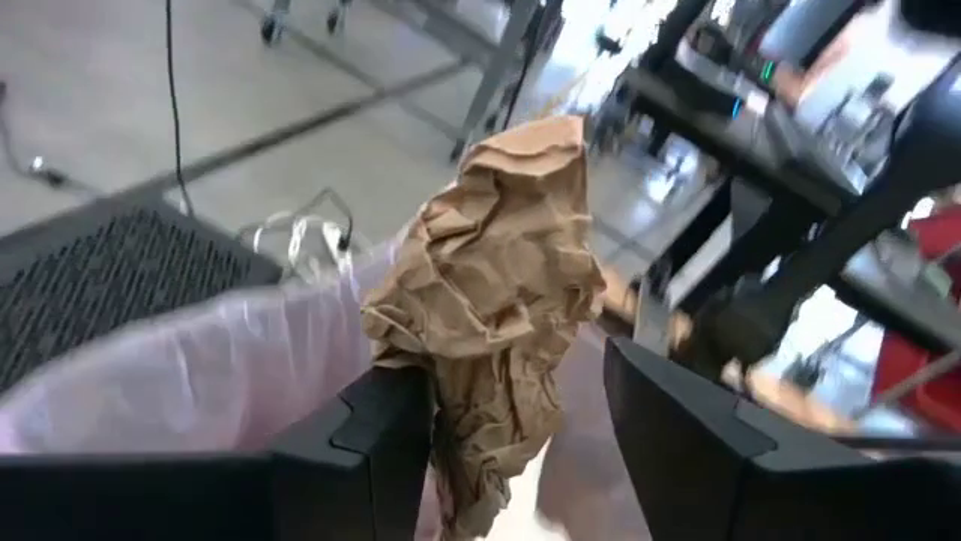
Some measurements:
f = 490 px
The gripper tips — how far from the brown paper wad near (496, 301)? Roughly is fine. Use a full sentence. From the fingertips, the distance to the brown paper wad near (496, 301) comes to 3cm.
